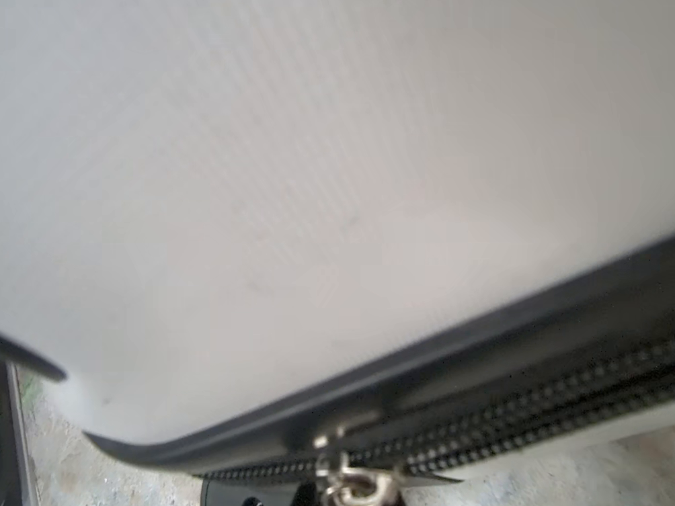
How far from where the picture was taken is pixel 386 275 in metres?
0.051

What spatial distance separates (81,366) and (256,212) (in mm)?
34

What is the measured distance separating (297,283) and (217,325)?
0.012 meters

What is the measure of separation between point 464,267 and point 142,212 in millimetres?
34

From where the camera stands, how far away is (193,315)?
54 mm

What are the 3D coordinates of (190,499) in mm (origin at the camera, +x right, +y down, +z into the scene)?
(-80, 126, 250)

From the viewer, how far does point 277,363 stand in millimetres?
61

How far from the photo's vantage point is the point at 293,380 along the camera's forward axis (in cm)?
6.4

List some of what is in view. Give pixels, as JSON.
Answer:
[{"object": "luggage", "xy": [344, 93]}]

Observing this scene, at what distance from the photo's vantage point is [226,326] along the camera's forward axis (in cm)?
5.5

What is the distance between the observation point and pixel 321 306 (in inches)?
2.11

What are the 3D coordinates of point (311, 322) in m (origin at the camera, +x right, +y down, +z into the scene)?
(-0.003, 0.008, 0.055)

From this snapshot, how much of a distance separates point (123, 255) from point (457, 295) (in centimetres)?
3.7

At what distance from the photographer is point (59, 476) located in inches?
13.05

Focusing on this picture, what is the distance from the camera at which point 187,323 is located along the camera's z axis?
2.15 inches
